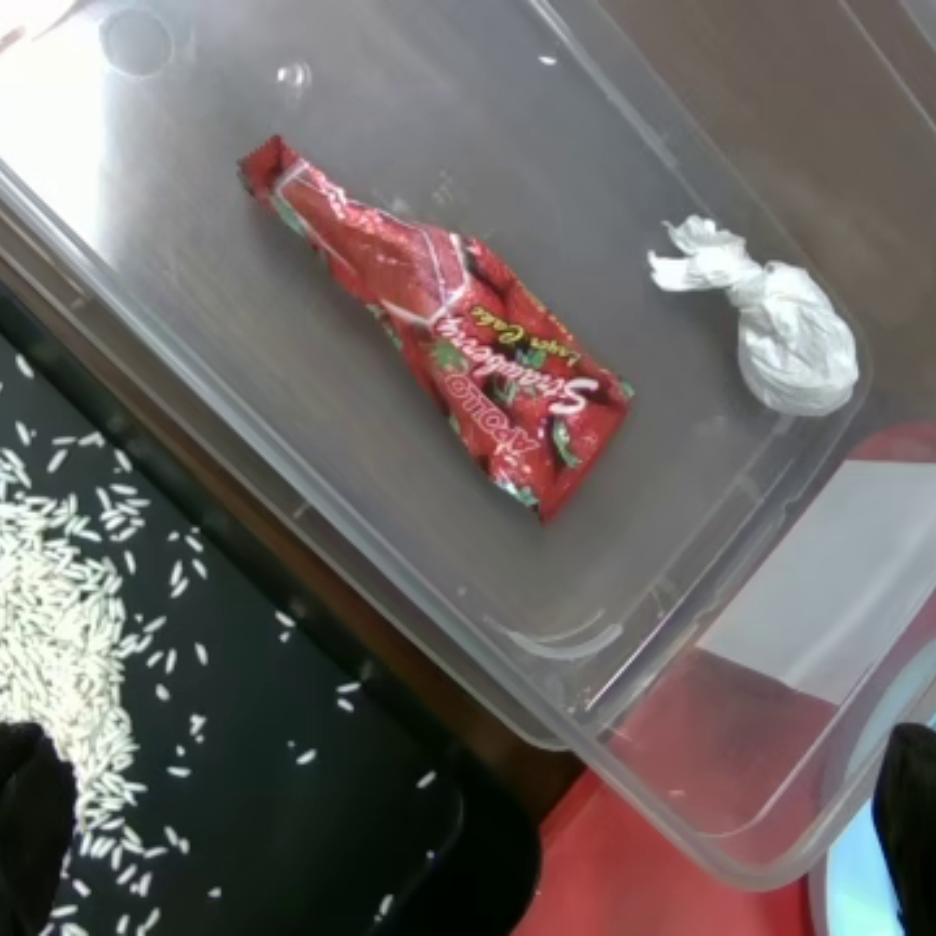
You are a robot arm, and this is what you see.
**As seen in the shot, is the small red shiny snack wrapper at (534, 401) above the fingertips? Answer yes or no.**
Yes

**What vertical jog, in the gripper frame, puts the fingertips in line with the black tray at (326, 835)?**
13.4 centimeters down

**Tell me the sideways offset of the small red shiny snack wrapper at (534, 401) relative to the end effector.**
1.9 centimeters right

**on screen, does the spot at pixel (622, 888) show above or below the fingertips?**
Below

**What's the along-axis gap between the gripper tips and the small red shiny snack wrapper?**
Around 17.2 centimeters

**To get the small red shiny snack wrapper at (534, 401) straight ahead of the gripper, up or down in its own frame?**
Down

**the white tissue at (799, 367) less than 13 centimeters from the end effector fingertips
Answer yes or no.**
No

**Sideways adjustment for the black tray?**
4.3 centimeters left

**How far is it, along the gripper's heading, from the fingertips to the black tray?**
Around 10.5 centimeters

